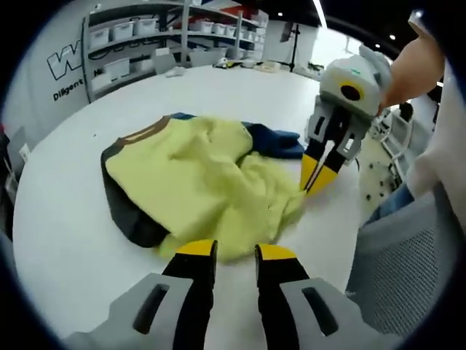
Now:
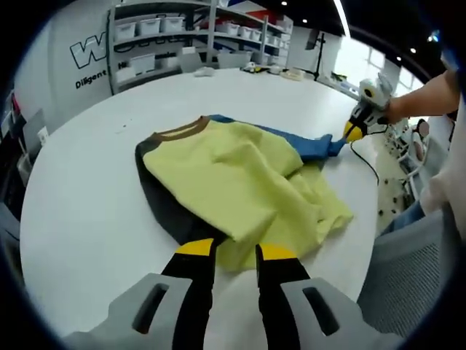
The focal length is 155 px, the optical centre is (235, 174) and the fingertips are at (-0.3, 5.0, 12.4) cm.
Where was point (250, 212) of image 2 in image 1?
[197, 205]
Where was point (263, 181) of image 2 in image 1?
[213, 173]
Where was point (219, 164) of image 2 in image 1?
[173, 161]
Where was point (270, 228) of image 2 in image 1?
[220, 220]
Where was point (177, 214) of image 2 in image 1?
[130, 214]
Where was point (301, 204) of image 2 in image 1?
[251, 191]
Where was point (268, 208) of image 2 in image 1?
[216, 199]
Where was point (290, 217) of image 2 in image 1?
[241, 207]
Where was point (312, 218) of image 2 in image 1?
[262, 205]
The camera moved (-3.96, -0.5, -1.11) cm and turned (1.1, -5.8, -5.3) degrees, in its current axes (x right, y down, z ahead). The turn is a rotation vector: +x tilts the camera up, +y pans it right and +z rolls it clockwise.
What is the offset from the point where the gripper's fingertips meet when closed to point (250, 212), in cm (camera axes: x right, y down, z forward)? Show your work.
Same point in image 1: (197, 205)
Lens distortion: small
Corrected for the turn = (197, 205) rotated by (-1.1, 5.8, 5.3) degrees = (210, 205)
Disparity in x = 210 − 250 = -40 px
Pixels from centre = 210 − 235 = -25 px
Depth = (focal length × move right − pixels from centre × move ahead) / disparity = (155 × (-3.96) − (-25) × (-1.11)) / (-40) = (-613.8 − 27.75) / (-40) = -641.55 / (-40) = 16.0 cm
Right of the camera = (x − centre x) × depth / focal length = (250 − 235) × 16.0 / 155 = 1.5 cm
Down from the camera = (y − centre y) × depth / focal length = (212 − 174) × 16.0 / 155 = 3.9 cm
From the fingertips = (right, down, depth) − fingertips = (1.5, 3.9, 16.0) − (-0.3, 5.0, 12.4) = (1.8, -1.1, 3.6) cm
Is that point where the fingertips would close? no
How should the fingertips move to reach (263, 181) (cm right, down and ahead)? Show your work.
Same point in image 1: (213, 173)
Lens distortion: small
Corrected for the turn = (213, 173) rotated by (-1.1, 5.8, 5.3) degrees = (229, 175)
Disparity in x = 229 − 263 = -34 px
Pixels from centre = 229 − 235 = -6 px
Depth = (focal length × move right − pixels from centre × move ahead) / disparity = (155 × (-3.96) − (-6) × (-1.11)) / (-34) = (-613.8 − 6.66) / (-34) = -620.46 / (-34) = 18.2 cm
Right of the camera = (x − centre x) × depth / focal length = (263 − 235) × 18.2 / 155 = 3.3 cm
Down from the camera = (y − centre y) × depth / focal length = (181 − 174) × 18.2 / 155 = 0.8 cm
From the fingertips = (right, down, depth) − fingertips = (3.3, 0.8, 18.2) − (-0.3, 5.0, 12.4) = (3.6, -4.2, 5.8) cm
Is that point where the fingertips would close? no
